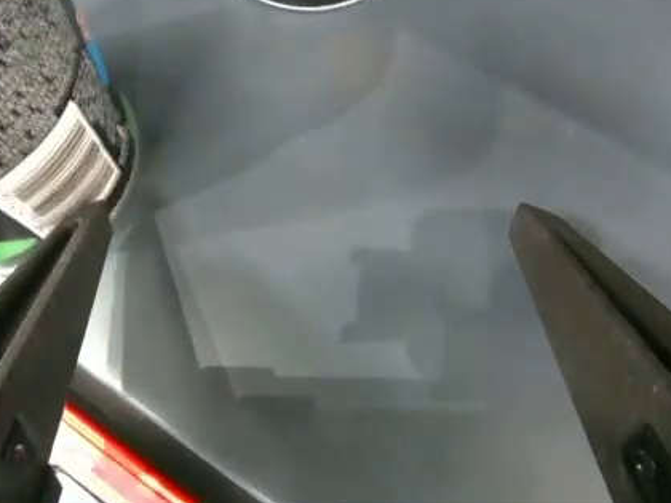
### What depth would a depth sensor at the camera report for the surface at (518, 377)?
13.7 cm

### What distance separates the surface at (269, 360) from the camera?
13.3 cm

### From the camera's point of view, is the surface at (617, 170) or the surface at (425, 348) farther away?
the surface at (617, 170)

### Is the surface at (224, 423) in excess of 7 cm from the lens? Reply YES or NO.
YES

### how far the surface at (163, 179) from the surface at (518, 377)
10.5 cm

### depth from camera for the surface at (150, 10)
15.6 cm

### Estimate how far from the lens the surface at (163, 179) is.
14.0 cm

